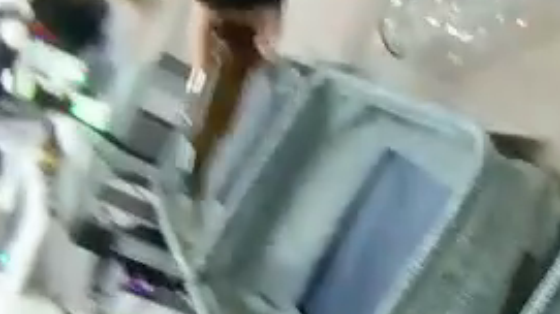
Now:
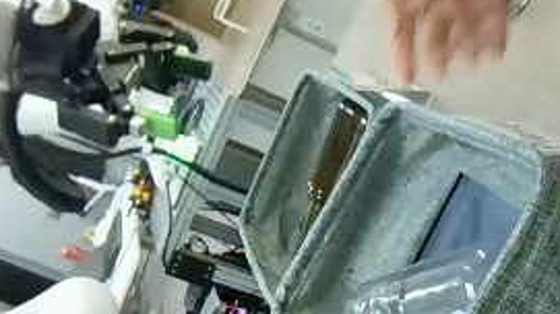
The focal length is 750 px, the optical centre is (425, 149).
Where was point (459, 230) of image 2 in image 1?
[385, 205]
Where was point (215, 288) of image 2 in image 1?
[119, 259]
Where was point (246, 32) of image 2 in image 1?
out of view
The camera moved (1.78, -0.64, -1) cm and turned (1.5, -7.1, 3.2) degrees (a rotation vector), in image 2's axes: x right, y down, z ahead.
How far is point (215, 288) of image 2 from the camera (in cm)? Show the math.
Match in image 1: (119, 259)
Lens distortion: too large to triangulate
Depth ≈ 234.0 cm
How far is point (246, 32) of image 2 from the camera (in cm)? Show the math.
Match in image 1: out of view, so can't triangulate
Depth ≈ 228.4 cm
